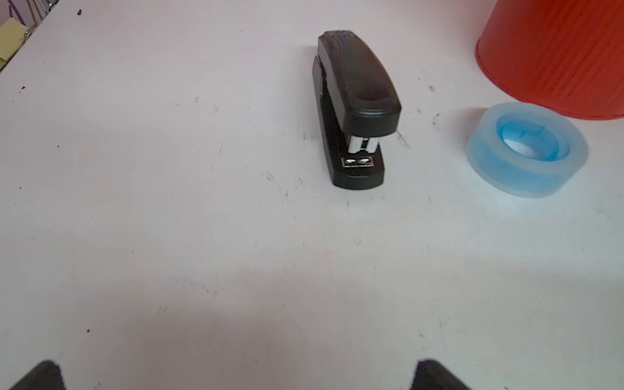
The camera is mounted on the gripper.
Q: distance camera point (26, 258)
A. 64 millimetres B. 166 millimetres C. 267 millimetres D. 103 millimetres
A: B.
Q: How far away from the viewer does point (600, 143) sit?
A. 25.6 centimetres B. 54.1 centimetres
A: A.
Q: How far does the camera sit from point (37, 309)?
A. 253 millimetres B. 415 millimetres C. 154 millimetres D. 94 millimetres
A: C.
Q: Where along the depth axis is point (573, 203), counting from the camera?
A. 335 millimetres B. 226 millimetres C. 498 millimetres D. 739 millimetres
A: B.
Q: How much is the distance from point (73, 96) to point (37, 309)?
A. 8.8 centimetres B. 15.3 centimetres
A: B.
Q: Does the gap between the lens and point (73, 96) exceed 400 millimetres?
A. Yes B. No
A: B.
